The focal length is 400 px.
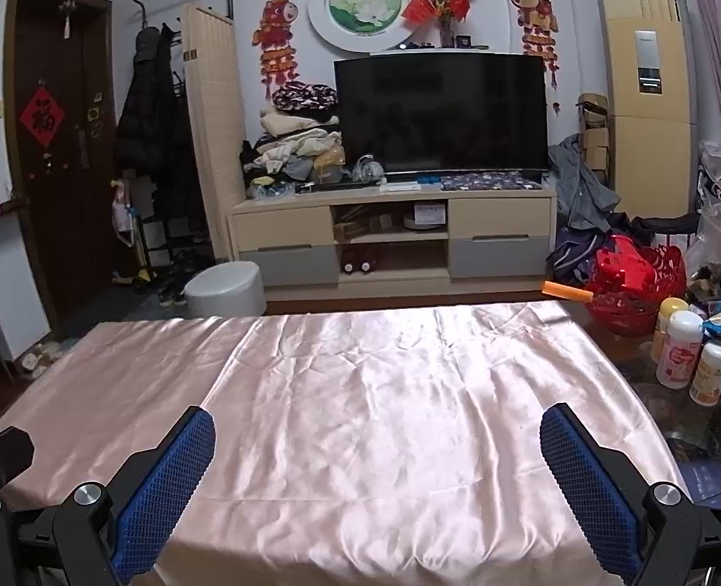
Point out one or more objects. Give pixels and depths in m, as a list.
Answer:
- red basket (631, 281): 0.576 m

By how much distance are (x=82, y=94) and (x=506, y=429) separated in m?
3.00

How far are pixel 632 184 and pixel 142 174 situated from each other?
271.1 cm

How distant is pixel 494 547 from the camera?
0.30 metres

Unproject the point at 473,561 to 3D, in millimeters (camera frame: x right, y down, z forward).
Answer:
(99, 240, 293)

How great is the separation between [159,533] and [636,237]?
1.98 meters

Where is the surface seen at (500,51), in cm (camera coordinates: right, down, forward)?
(76.2, -133.6, 184.2)

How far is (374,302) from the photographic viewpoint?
1825 millimetres

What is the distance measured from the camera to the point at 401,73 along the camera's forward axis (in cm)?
183.3

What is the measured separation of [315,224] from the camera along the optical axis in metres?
1.79

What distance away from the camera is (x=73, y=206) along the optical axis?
6.739 feet

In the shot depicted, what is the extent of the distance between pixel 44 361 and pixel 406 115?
214.0 centimetres

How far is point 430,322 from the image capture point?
730 millimetres

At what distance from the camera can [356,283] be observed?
187.1 cm

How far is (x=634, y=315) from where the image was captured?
538 mm

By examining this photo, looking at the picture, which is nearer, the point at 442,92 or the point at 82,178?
the point at 442,92

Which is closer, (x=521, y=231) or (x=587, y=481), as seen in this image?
(x=587, y=481)
